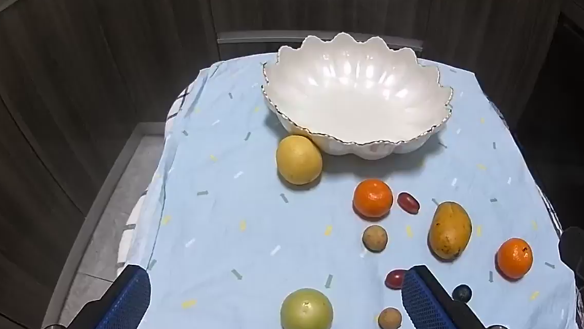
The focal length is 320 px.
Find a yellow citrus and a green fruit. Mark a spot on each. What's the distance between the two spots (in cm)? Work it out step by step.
Yellow citrus: at (299, 160), depth ~ 36.1 cm
Green fruit: at (306, 314), depth ~ 24.9 cm
Offset across the image ~ 13.6 cm
Depth offset = 36.1 - 24.9 = 11.2 cm
Distance = sqrt(offset across the image**2 + depth offset**2) = sqrt(13.6**2 + 11.2**2) = 17.6 cm
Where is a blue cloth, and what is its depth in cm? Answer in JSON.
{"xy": [228, 241], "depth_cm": 34.4}
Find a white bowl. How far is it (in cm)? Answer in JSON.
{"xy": [357, 97], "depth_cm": 49.9}
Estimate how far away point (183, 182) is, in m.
0.401
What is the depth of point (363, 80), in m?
0.516
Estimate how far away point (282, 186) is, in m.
0.393
